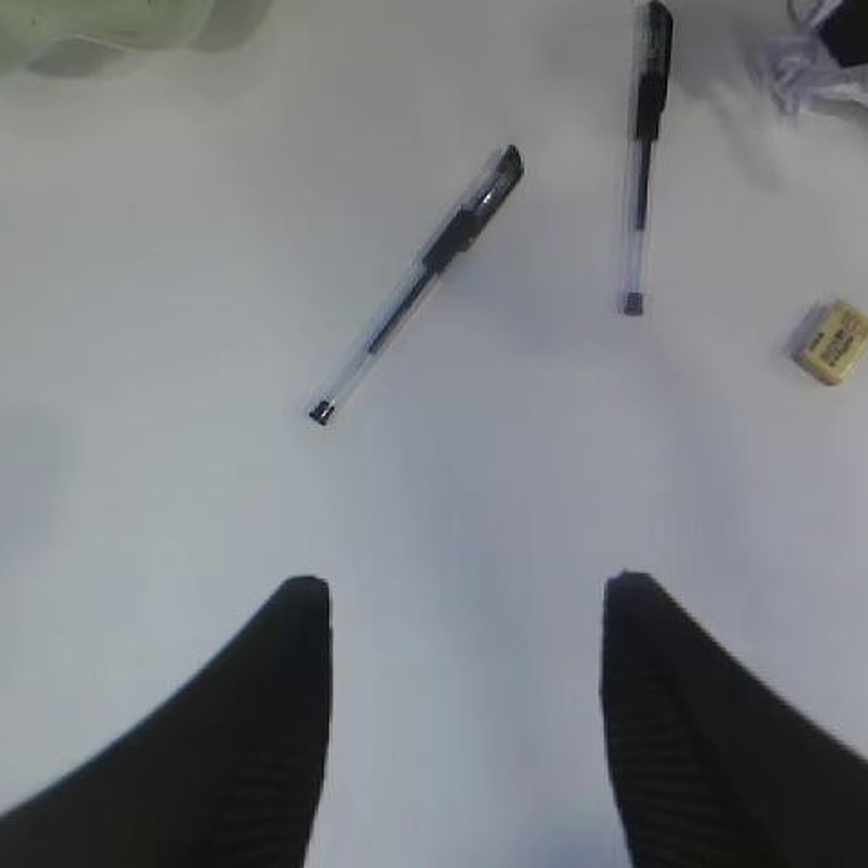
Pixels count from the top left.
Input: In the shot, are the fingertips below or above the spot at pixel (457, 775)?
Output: above
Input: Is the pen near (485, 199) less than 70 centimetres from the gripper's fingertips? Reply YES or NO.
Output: YES
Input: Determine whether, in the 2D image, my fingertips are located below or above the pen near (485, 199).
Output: below
